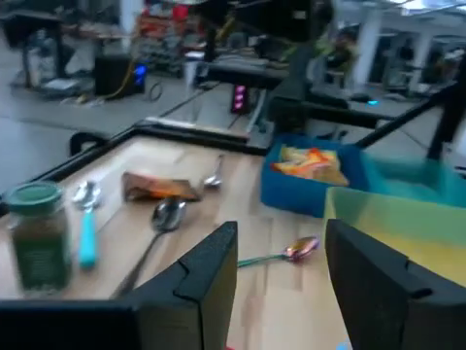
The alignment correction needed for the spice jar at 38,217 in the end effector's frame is 20 cm to the left and 7 cm down.
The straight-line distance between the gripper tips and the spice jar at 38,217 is 26 cm.
